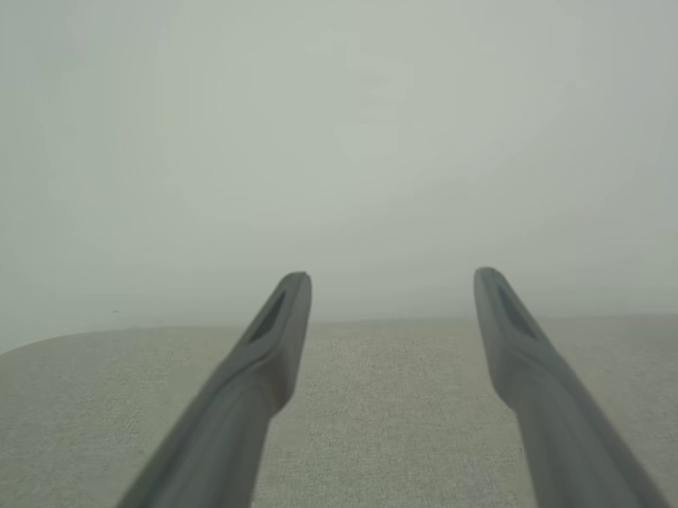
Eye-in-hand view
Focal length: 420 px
closest to lens, pixel <257, 423> or pixel <540, 122>: Pixel <257, 423>.
range to pixel <476, 498>: 26 centimetres.
pixel <593, 253> depth: 63 centimetres.
viewer distance to pixel <501, 60>: 55 centimetres.
estimated 3D distance, pixel <593, 253> to pixel <476, 498>: 53 centimetres.
pixel <540, 122> / pixel <257, 423> distance: 63 centimetres.
